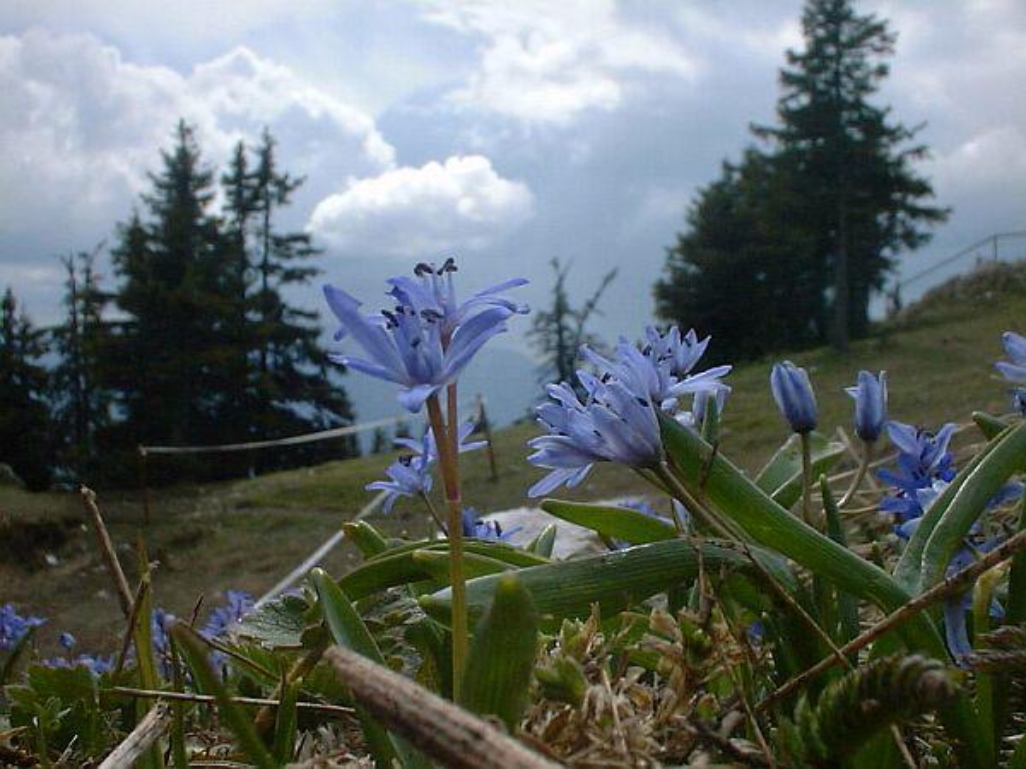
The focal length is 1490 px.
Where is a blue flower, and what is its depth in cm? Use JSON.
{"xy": [418, 339], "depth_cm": 27.1}
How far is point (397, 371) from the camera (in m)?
0.27
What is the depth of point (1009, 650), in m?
0.28
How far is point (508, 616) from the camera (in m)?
0.24
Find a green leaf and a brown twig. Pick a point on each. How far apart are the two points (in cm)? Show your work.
Green leaf: pixel (606, 578), depth ≈ 29.6 cm
Brown twig: pixel (235, 699), depth ≈ 30.1 cm
Offset in the image plane ≈ 7.9 cm
Depth offset = 30.1 - 29.6 = 0.5 cm
Distance = √(offset in the image plane² + depth offset²) = √(7.9² + 0.5²) = 7.9 cm
